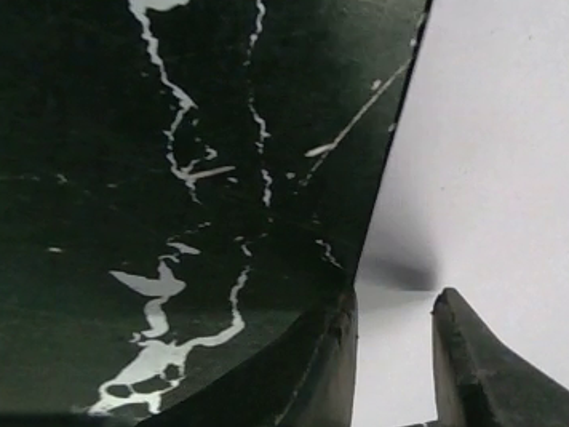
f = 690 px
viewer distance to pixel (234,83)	105 mm.
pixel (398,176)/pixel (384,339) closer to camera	Pixel (398,176).
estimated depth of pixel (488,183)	133 mm.
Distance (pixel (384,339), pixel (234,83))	87 mm.
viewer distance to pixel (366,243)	139 mm.
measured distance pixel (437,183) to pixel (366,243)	19 mm.
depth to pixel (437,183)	130 mm.
